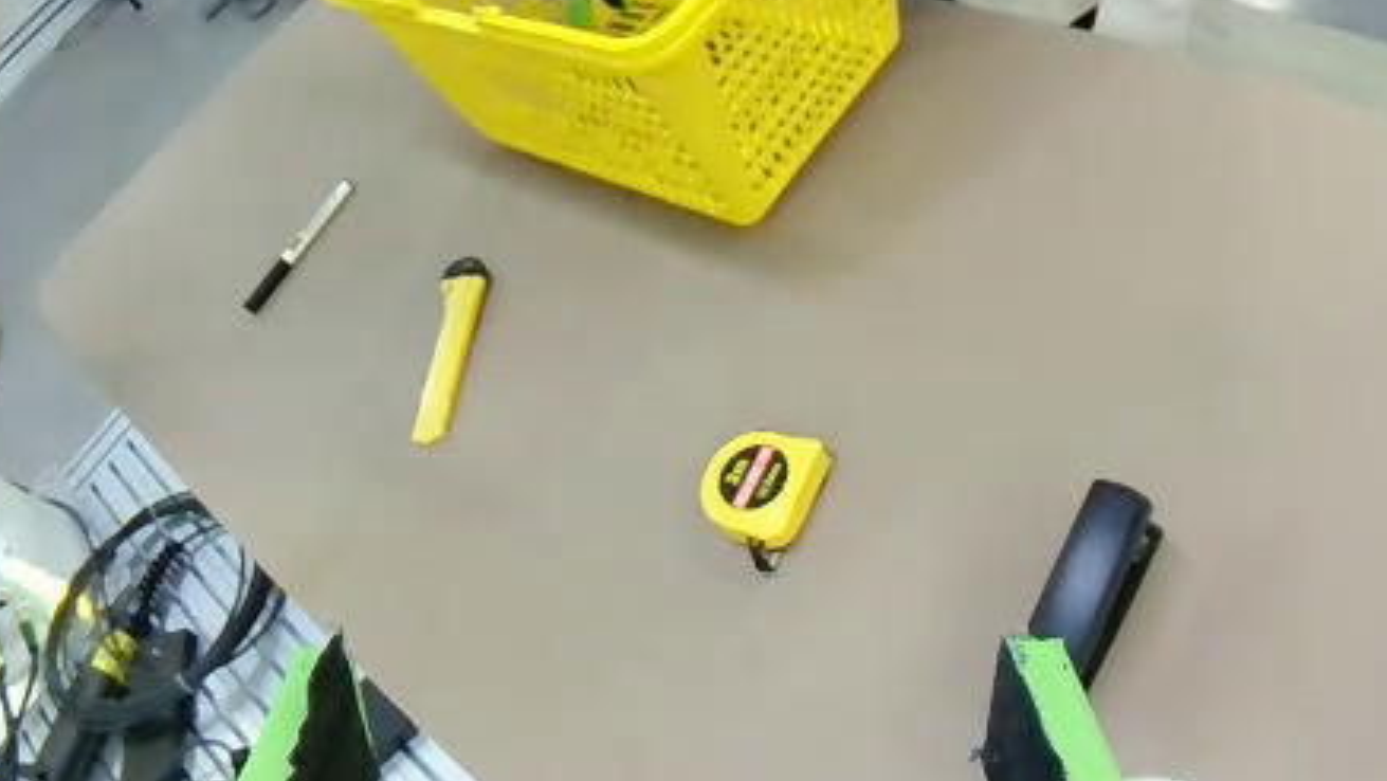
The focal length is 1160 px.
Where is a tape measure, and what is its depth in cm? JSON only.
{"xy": [760, 487], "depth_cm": 58.3}
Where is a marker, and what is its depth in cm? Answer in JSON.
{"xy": [341, 192], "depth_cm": 104.6}
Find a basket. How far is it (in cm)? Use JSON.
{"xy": [703, 90], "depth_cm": 61.6}
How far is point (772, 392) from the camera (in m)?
0.674
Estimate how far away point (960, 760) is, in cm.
49.2
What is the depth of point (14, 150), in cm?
359.2
